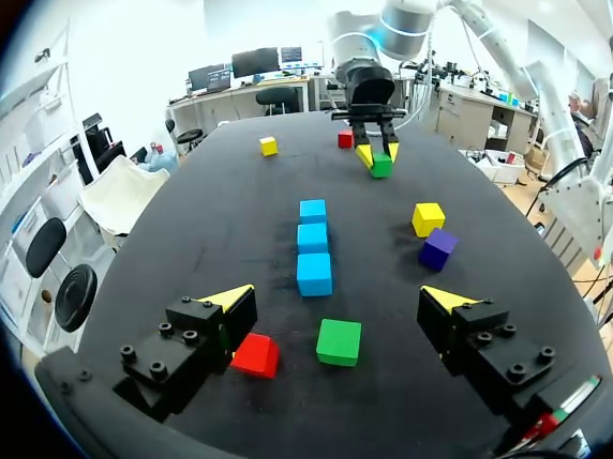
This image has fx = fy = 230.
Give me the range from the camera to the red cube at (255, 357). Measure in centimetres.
13.1
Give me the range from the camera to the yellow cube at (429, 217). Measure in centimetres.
25.2
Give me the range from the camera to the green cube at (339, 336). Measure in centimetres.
14.9
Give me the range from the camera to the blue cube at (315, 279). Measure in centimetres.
19.2
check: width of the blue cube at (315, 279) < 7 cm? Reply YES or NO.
YES
